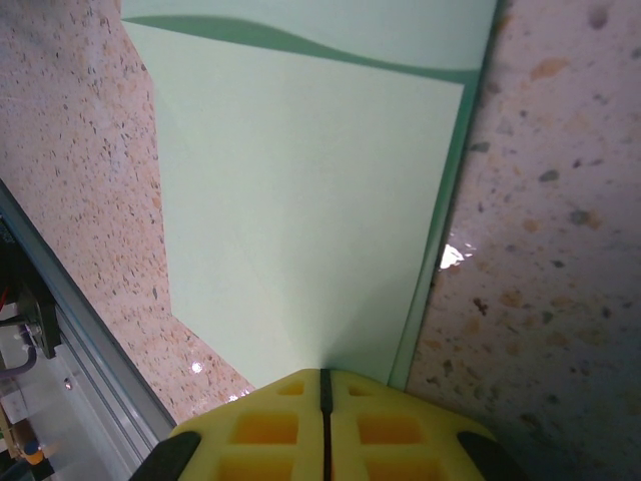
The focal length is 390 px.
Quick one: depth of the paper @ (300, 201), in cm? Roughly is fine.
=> The paper @ (300, 201) has a depth from the camera of 8 centimetres.
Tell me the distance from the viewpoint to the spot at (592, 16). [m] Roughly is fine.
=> Relative to the camera, the spot at (592, 16) sits at a depth of 0.04 metres.
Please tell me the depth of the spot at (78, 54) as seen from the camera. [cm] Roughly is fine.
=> The camera is separated from the spot at (78, 54) by 14 centimetres.
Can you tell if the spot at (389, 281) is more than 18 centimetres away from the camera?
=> No
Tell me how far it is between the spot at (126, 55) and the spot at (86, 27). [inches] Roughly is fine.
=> The estimated distance from the spot at (86, 27) to the spot at (126, 55) is 1 inch.
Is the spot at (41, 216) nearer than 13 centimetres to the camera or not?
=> No
